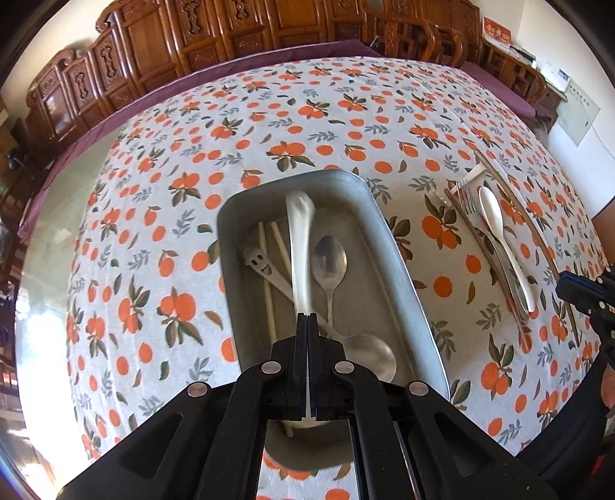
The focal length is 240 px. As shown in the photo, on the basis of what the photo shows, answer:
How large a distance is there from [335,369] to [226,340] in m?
0.141

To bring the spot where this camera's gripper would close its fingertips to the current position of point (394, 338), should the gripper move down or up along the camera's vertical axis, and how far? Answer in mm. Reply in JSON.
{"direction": "down", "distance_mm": 29}

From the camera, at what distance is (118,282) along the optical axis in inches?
8.60

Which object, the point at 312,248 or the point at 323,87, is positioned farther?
the point at 323,87

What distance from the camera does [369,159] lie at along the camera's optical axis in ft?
0.856

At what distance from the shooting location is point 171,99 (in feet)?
1.318

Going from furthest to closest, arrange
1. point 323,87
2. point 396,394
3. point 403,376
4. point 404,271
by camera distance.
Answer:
point 323,87 > point 403,376 > point 404,271 > point 396,394

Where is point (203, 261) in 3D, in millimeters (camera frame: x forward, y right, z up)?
(221, -104, 0)

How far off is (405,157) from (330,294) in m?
0.203

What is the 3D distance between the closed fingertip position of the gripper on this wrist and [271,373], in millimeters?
57

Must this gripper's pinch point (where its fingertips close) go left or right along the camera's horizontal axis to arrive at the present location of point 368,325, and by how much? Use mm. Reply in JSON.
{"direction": "right", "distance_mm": 51}

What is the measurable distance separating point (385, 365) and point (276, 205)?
6.52 inches

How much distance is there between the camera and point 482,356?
6.48 inches

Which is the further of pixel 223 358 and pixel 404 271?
pixel 223 358

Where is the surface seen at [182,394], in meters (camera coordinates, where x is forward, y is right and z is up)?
(0.061, -0.041, -0.044)

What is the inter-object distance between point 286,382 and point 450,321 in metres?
0.174

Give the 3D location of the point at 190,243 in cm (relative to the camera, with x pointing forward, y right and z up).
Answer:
(23.0, -12.5, 1.9)

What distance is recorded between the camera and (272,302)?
197 millimetres

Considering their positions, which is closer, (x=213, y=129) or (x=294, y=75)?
(x=213, y=129)

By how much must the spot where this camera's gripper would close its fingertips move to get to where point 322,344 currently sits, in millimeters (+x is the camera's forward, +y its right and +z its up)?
(-32, 7, -1)

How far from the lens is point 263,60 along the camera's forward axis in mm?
688

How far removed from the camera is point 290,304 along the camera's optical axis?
19.6 centimetres

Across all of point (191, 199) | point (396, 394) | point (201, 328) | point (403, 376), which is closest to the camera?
point (396, 394)

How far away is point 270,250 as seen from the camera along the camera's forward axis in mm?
216

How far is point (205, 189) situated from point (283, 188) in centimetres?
12.5

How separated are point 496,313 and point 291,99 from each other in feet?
1.380

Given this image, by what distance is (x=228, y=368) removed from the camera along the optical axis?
179mm
